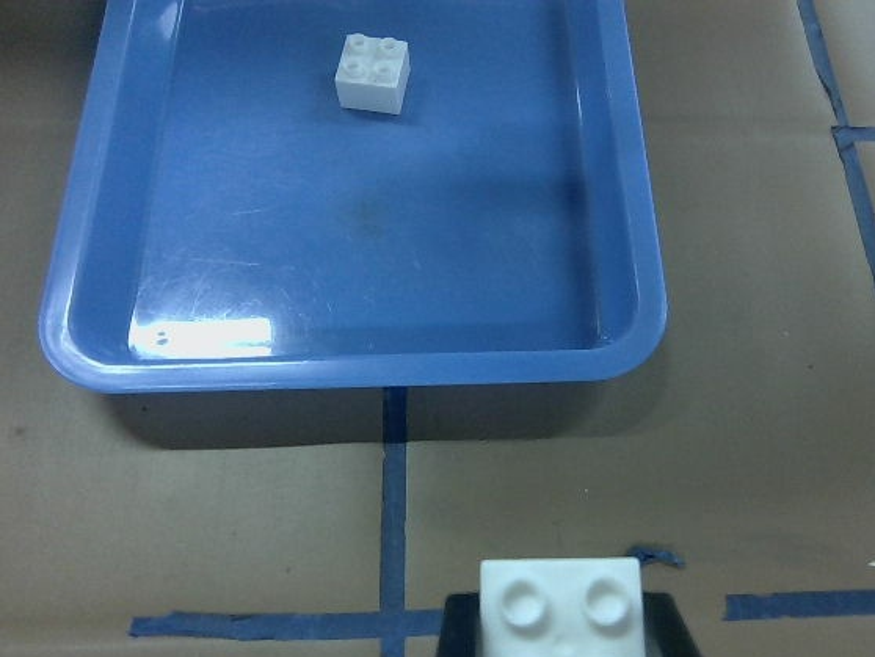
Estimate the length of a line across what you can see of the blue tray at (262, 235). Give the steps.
Physical size ≈ 26.2 cm
Edges: (66, 196), (649, 196)
Apparent size = 649 − 66 = 583 px
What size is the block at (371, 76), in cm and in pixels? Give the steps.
Physical size ≈ 3.8 cm
Edges: (367, 111), (377, 38)
Apparent size = √((377 − 367)² + (111 − 38)²) = 74 px
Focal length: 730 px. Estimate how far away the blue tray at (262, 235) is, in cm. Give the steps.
Distance = focal length × physical size ÷ apparent size = 730 × 26.2 ÷ 583 = 32.8 cm
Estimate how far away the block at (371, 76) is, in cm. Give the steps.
Distance = focal length × physical size ÷ apparent size = 730 × 3.8 ÷ 74 = 37.5 cm
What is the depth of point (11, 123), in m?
0.38
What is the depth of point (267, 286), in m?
0.34
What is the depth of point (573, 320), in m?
0.34
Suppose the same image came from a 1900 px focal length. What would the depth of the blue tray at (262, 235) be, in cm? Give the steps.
Distance = focal length × physical size ÷ apparent size = 1900 × 26.2 ÷ 583 = 85.4 cm
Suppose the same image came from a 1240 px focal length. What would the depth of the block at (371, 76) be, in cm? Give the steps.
Distance = focal length × physical size ÷ apparent size = 1240 × 3.8 ÷ 74 = 63.7 cm
